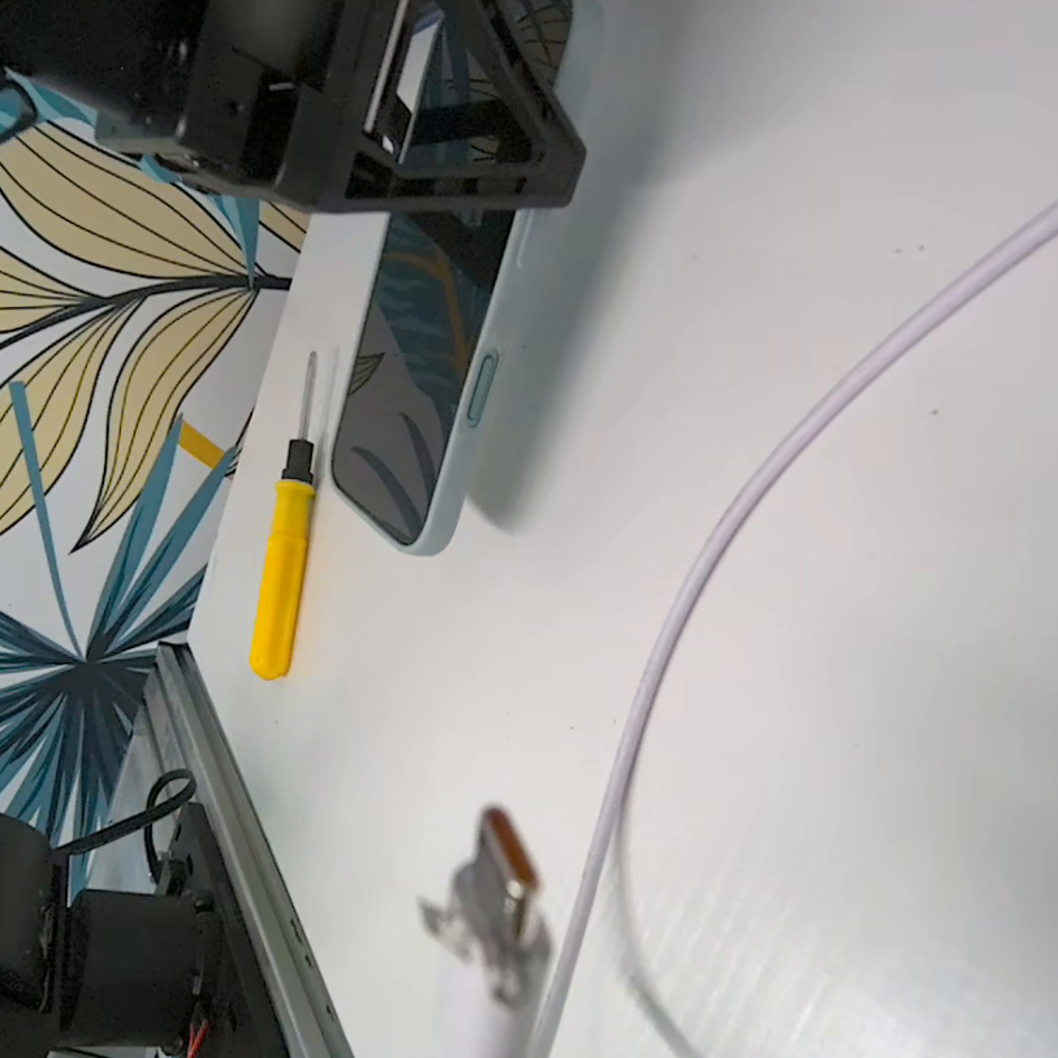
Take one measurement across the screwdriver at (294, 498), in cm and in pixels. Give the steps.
Physical size ≈ 15.9 cm
Edges: (268, 678), (316, 355)
Apparent size = √((316 - 268)² + (678 - 355)²) = 327 px
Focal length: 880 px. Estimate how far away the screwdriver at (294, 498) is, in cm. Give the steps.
Depth = focal length × physical size / apparent size = 880 × 15.9 / 327 = 42.8 cm
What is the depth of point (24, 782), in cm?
67.3
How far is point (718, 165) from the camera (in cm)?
22.9
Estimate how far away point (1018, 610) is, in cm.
14.4
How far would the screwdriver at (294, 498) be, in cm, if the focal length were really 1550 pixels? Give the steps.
Depth = focal length × physical size / apparent size = 1550 × 15.9 / 327 = 75.4 cm
